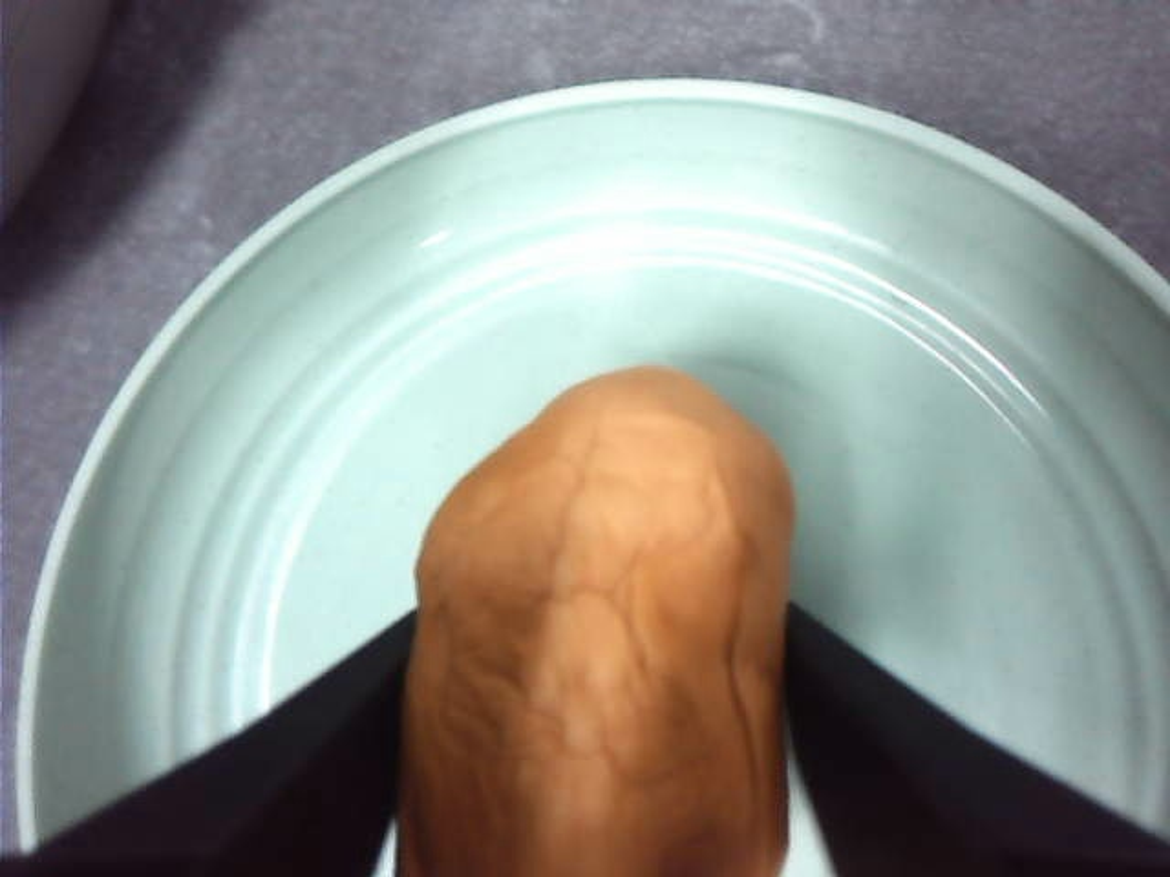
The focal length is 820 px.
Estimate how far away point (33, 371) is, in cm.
17.9
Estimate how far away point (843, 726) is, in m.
0.096
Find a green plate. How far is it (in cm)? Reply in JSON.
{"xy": [947, 346], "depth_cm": 13.9}
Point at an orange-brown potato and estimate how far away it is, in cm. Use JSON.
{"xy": [591, 731], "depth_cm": 8.1}
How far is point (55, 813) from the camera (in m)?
0.136
